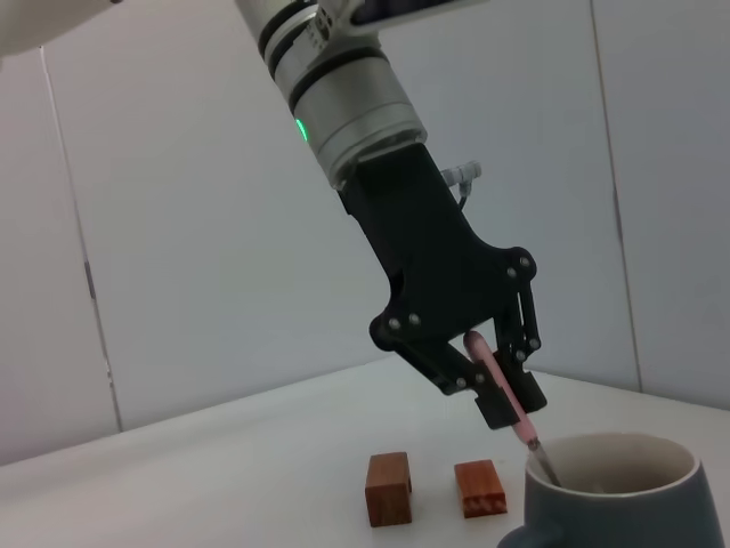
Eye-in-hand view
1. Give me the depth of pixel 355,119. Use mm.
Approximately 324 millimetres.
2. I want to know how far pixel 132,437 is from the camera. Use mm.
I'd say 807 millimetres.
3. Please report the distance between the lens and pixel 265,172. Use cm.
Close to 93 centimetres.
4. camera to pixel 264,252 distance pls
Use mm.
Pixel 264,252 sits about 933 millimetres away.
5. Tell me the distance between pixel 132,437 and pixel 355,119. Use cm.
roughly 61 centimetres
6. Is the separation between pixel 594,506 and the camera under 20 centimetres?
no
